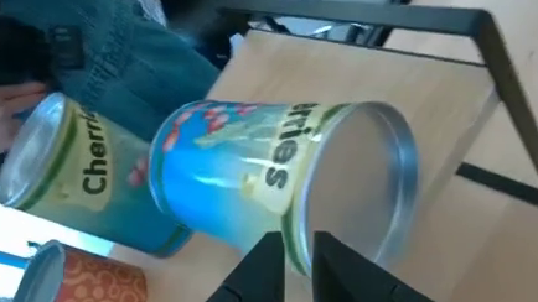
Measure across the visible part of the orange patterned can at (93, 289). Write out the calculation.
Real size: about 8.4 cm
Edges: (19, 289), (146, 289)
Apparent size = 146 - 19 = 127 px
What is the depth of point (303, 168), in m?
0.12
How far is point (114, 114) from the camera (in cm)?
74.3
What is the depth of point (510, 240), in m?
0.27
